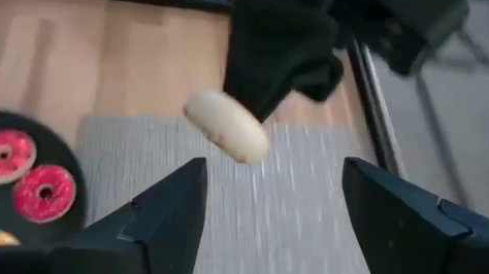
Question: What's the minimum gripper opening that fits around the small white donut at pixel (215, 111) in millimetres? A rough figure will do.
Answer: Probably around 22 mm.

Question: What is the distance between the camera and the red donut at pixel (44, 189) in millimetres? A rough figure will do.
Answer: 304 mm.

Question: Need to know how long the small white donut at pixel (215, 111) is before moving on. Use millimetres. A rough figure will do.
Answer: Looks like 46 mm.

